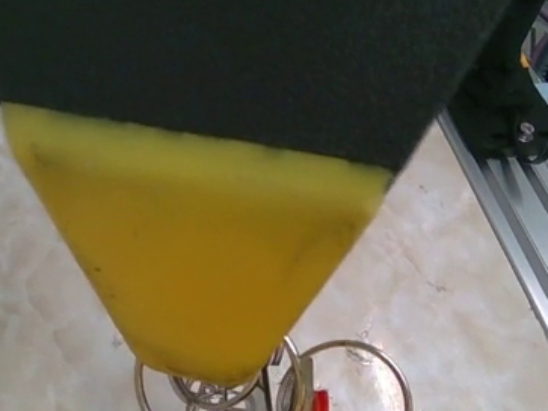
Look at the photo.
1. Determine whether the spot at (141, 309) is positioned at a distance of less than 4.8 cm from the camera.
no
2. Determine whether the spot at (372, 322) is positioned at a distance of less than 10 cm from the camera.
no
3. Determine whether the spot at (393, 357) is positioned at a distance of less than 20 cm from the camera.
no
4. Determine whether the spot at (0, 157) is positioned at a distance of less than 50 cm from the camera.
yes
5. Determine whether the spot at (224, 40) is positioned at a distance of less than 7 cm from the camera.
yes
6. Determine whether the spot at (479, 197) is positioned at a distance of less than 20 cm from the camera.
no
